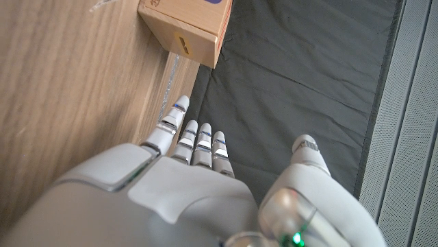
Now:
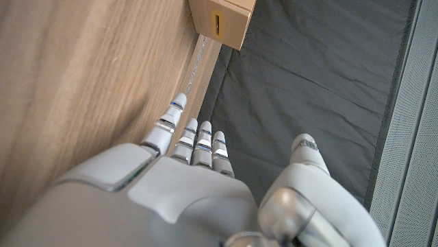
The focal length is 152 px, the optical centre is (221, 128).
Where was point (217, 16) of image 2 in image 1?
[181, 37]
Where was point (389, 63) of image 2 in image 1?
[376, 61]
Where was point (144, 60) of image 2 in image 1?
[82, 107]
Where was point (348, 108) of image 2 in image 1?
[335, 109]
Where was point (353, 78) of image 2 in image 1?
[340, 78]
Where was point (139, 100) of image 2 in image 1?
[84, 150]
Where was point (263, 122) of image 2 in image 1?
[250, 127]
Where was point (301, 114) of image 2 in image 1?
[289, 117]
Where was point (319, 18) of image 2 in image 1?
[306, 15]
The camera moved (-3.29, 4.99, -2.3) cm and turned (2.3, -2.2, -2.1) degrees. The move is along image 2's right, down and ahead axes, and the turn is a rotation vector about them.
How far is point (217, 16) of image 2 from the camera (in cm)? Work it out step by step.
Same point in image 1: (181, 37)
Lens distortion: small, but non-square pixels can throw off triangulation
Depth by eye ≈ 21.6 cm
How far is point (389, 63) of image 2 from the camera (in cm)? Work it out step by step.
Same point in image 1: (376, 61)
Lens distortion: small, but non-square pixels can throw off triangulation
Depth by eye ≈ 73.0 cm
